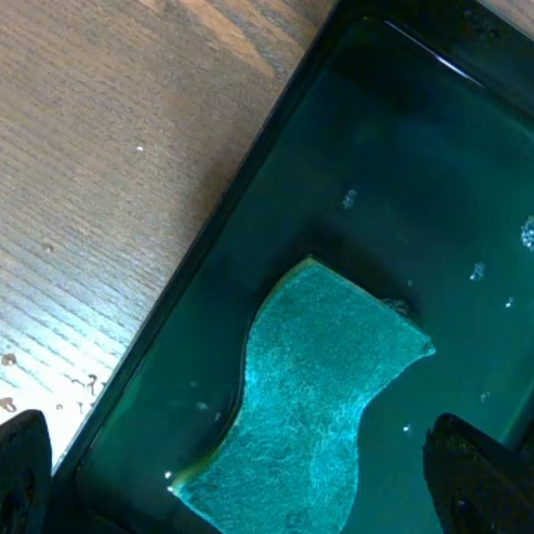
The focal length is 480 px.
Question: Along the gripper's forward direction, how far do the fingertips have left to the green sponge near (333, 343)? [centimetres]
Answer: about 9.4 centimetres

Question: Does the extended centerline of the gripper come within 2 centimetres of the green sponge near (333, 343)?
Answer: no

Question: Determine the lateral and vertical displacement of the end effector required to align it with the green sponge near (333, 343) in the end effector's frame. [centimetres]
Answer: right: 3.9 centimetres, then down: 4.3 centimetres

